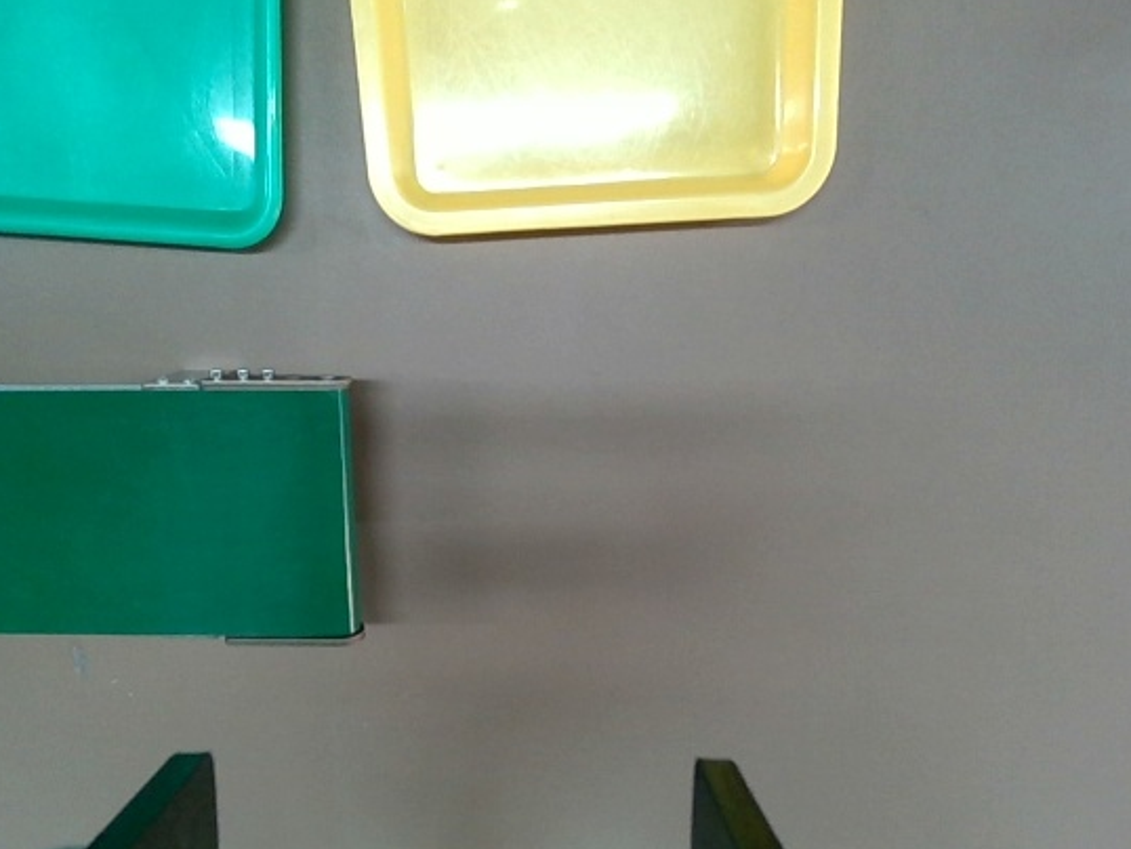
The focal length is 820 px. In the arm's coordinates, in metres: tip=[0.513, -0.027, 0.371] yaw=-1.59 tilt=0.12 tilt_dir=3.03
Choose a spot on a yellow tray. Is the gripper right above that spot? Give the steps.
Yellow tray: pixel (595, 101)
Going straight down, the gripper lands at: (499, 439)
Gap right in the image ≈ 0.059 m
Gap up in the image ≈ 0.201 m
Image right, in the arm's axes = (cos(yaw), sin(yaw)) = (cos(-1.59), sin(-1.59)) = (-0.019, -1.000)
Image up, in the arm's axes = (-sin(yaw), cos(yaw)) = (1.000, -0.019)
Move = gap right × image right + gap up × image up = 0.059 × (-0.019, -1.000) + 0.201 × (1.000, -0.019) = (0.200, -0.063) m
New position = tip + move = (0.513, -0.027) + (0.200, -0.063) = (0.713, -0.090) m
Length of the move = √(0.200² + (-0.063)²) = 0.210 m
Lined up (within 0.02 m)? 0.210 ≥ 0.02, so no
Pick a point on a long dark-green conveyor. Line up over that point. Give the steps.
Long dark-green conveyor: pixel (93, 511)
Going straight down, the gripper lands at: (499, 439)
Gap right in the image ≈ -0.233 m
Gap up in the image ≈ -0.027 m
Image right, in the arm's axes = (cos(yaw), sin(yaw)) = (cos(-1.59), sin(-1.59)) = (-0.019, -1.000)
Image up, in the arm's axes = (-sin(yaw), cos(yaw)) = (1.000, -0.019)
Move = gap right × image right + gap up × image up = -0.233 × (-0.019, -1.000) + (-0.027) × (1.000, -0.019) = (-0.023, 0.234) m
New position = tip + move = (0.513, -0.027) + (-0.023, 0.234) = (0.490, 0.207) m
Length of the move = √((-0.023)² + 0.234²) = 0.235 m
Lined up to begin with (within 0.02 m)? 0.235 ≥ 0.02, so no
